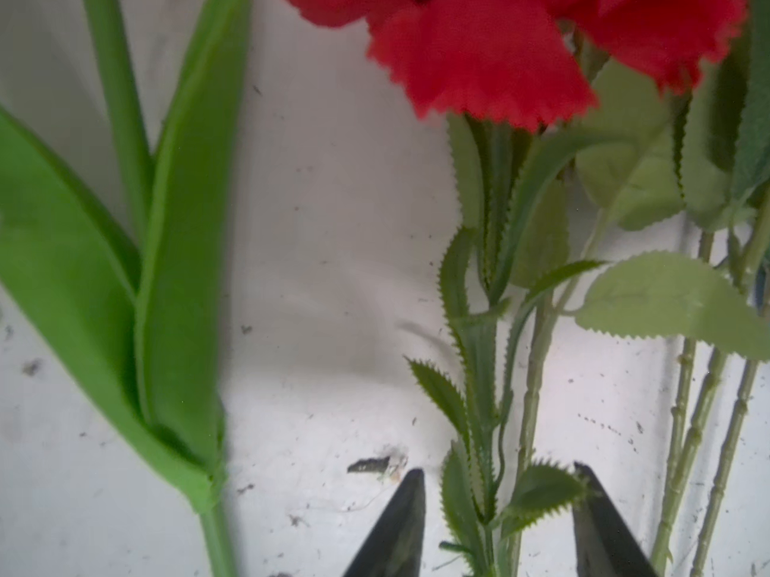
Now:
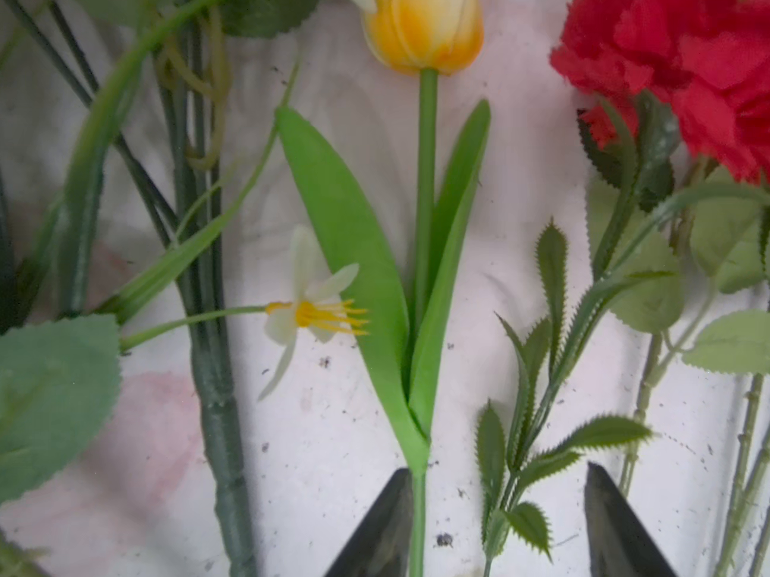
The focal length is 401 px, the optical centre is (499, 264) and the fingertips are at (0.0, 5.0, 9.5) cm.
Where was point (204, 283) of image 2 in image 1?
out of view
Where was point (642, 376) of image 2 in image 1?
[530, 348]
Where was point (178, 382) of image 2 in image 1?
out of view
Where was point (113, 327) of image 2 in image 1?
out of view
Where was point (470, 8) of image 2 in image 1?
out of view
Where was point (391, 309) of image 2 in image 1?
[88, 282]
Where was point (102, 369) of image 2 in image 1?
out of view
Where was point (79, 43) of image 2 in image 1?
out of view
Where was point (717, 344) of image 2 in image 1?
[622, 301]
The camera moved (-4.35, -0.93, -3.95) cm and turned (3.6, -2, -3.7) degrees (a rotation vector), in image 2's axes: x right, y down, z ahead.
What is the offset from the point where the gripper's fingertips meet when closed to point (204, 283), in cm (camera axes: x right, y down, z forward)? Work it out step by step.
In image 1: out of view, so can't triangulate
Depth ~ 10.2 cm
Right of the camera = (x - centre x) * depth / focal length = (204 - 499) * 10.2 / 401 = -7.5 cm
Down from the camera = (y - centre y) * depth / focal length = (283 - 264) * 10.2 / 401 = 0.5 cm
From the fingertips = (right, down, depth) - fingertips = (-7.5, 0.5, 10.2) - (0.0, 5.0, 9.5) = (-7.5, -4.5, 0.7) cm
Would closing now pinch that exact spot? no
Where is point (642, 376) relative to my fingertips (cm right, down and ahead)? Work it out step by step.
In image 1: (530, 348)
Lens distortion: small
With the camera's turn undone = (530, 348) rotated by (-3.6, 2, 3.7) degrees = (538, 377)
Shift in x = 538 - 642 = -104 px
Pixels from centre = 538 - 499 = 39 px
Depth = (focal length * move right - pixels from centre * move ahead) / shift = (401 * (-4.35) - 39 * (-3.95)) / (-104) = (-1744.35 - (-154.05)) / (-104) = -1590.3 / (-104) = 15.3 cm
Right of the camera ~ 5.5 cm
Down from the camera ~ 4.0 cm
From the fingertips = (right, down, depth) - fingertips = (5.5, 4.0, 15.3) - (0.0, 5.0, 9.5) = (5.5, -1.0, 5.8) cm
Would closing now pinch that exact spot? no
